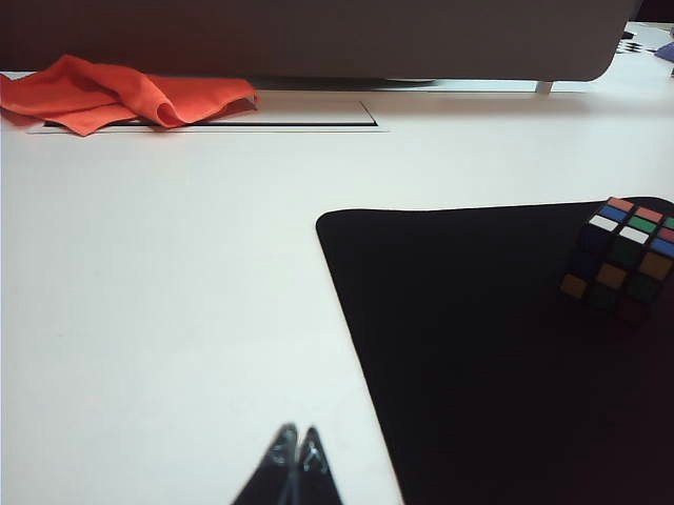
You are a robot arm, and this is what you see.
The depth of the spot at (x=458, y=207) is 44.9cm.
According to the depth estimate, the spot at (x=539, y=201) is 47.2cm from the camera.
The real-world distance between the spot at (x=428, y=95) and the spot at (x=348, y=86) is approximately 12.3cm.
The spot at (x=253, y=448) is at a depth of 23.4cm.
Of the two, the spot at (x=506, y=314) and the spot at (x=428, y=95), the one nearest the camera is the spot at (x=506, y=314).
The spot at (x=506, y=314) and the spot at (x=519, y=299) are 2.2cm apart.
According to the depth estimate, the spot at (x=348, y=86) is 73.1cm from the camera.
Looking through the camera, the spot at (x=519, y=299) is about 34.1cm away.
